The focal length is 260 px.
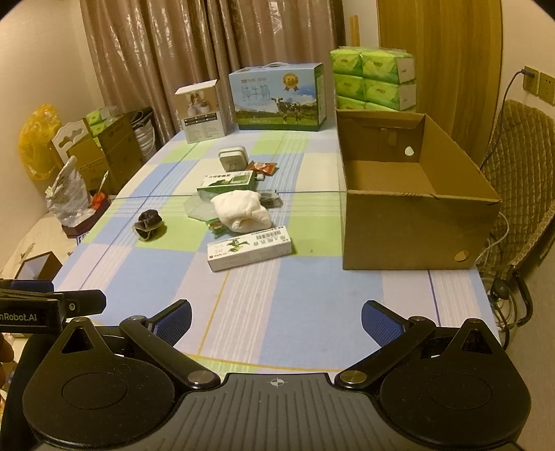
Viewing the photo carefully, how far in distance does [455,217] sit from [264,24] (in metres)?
1.56

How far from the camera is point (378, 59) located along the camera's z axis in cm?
53.7

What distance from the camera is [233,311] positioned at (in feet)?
1.09

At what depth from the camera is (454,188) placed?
36.9cm

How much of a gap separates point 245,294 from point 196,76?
1.63 m

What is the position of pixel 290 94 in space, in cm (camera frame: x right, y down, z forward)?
(4.2, -42.2, 66.7)

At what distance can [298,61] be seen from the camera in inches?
51.17

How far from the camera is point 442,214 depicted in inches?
10.38

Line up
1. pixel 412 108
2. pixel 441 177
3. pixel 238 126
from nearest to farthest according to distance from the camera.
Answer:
1. pixel 441 177
2. pixel 412 108
3. pixel 238 126

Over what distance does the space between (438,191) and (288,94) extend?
19.28 inches

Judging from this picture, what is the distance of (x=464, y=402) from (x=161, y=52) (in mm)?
1935

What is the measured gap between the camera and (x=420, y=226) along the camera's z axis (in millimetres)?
282

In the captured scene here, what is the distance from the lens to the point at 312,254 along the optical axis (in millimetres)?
389

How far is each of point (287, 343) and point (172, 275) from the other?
8.46 inches

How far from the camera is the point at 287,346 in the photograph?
28.8 cm

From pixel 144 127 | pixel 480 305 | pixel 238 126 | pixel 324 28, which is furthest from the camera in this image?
pixel 144 127

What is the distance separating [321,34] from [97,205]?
1.54 metres

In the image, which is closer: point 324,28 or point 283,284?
point 283,284

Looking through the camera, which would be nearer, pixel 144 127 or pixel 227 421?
pixel 227 421

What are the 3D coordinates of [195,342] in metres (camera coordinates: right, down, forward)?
(-0.103, 0.128, 0.302)

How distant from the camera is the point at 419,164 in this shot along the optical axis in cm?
53.8

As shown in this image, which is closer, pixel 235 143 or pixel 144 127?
pixel 235 143

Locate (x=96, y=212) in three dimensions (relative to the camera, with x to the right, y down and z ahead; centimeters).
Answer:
(-84.7, -13.3, 101.0)
